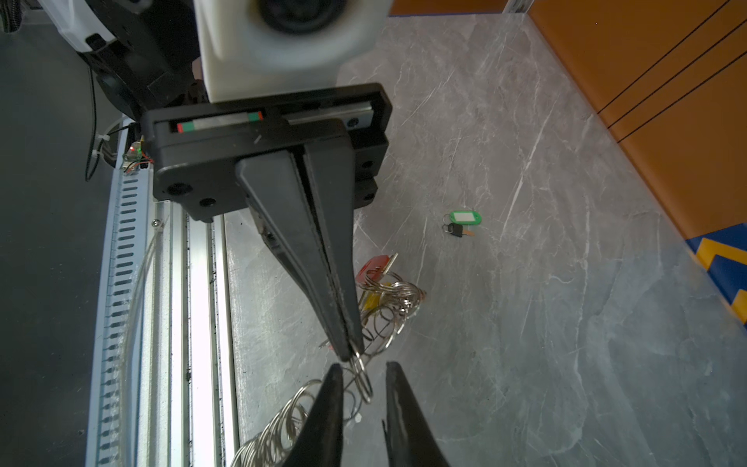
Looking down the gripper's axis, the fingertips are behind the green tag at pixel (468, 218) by 29.7 cm.
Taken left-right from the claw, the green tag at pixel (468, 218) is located 16.1 cm right.
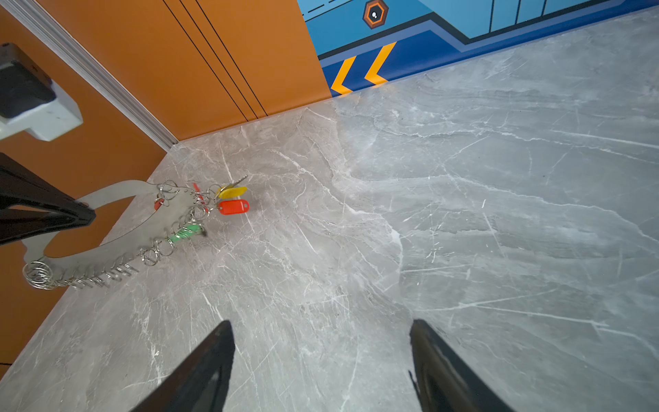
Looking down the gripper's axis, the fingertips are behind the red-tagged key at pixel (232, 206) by 30.9 cm.
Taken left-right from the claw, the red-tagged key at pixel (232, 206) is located 15.8 cm left.
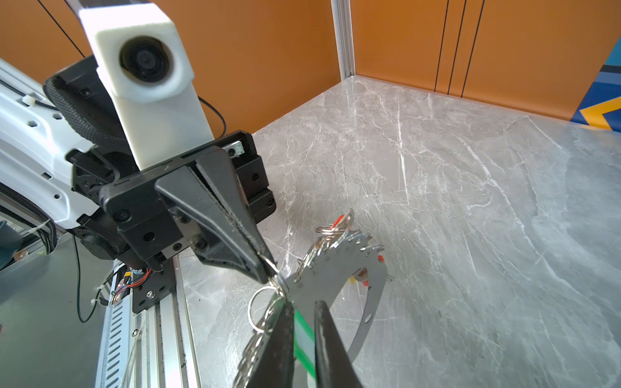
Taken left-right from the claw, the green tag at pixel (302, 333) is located 0.1 cm right.
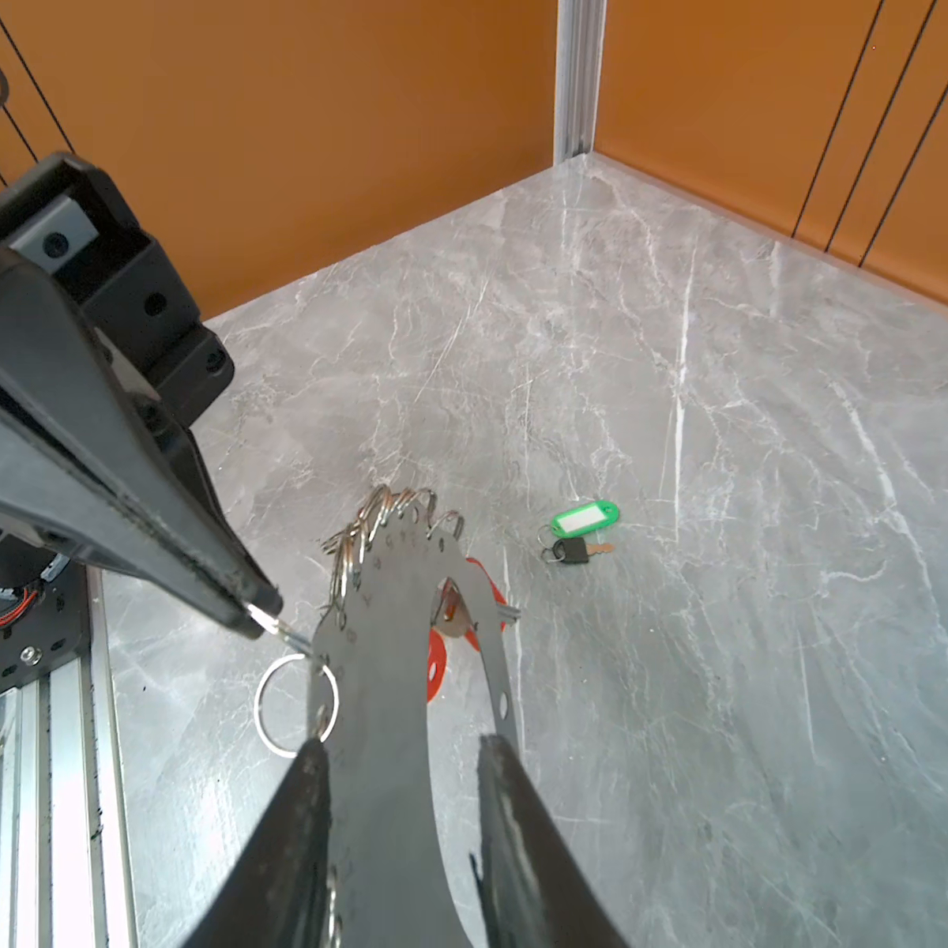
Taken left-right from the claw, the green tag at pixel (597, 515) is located 14.2 cm right.
